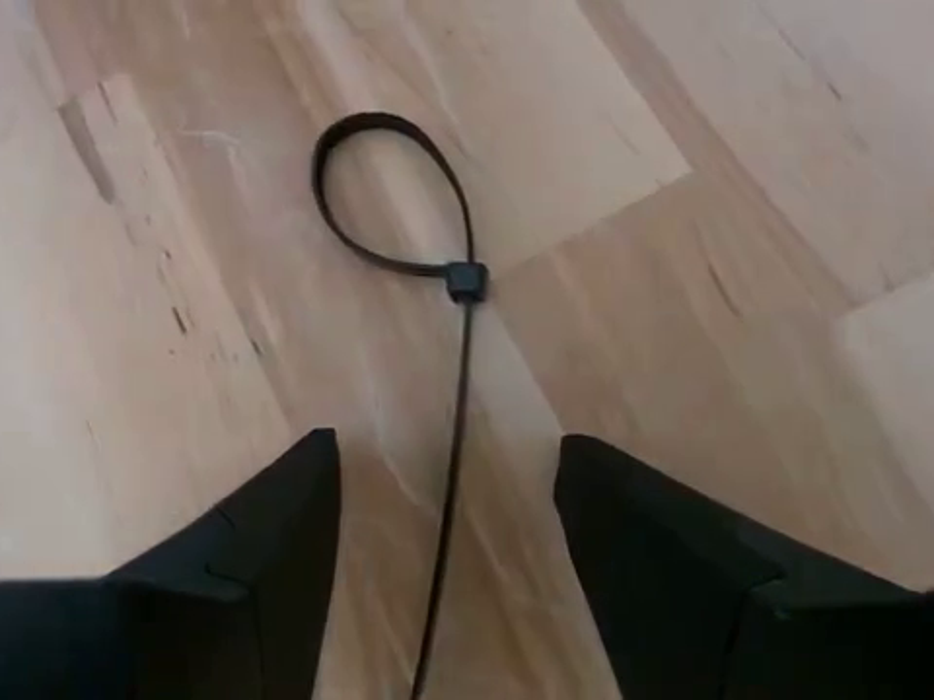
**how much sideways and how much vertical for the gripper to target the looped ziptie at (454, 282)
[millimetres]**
2 mm left; 32 mm up.

